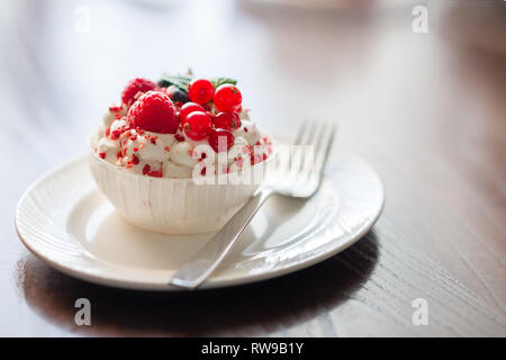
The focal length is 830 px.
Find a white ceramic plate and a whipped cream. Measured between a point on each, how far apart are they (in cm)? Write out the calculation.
White ceramic plate: at (154, 259), depth ≈ 33.5 cm
Whipped cream: at (172, 149), depth ≈ 34.5 cm
Gap in the image plane ≈ 4.5 cm
Depth gap = 34.5 − 33.5 = 1.0 cm
Straight-line distance = √(gap in the image plane² + depth gap²) = √(4.5² + 1.0²) = 4.6 cm
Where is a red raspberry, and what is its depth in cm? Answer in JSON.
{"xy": [154, 114], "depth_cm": 34.4}
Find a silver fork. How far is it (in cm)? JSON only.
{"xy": [280, 183], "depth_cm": 39.9}
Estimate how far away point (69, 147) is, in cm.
44.1
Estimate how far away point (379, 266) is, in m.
0.34
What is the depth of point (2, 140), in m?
0.44
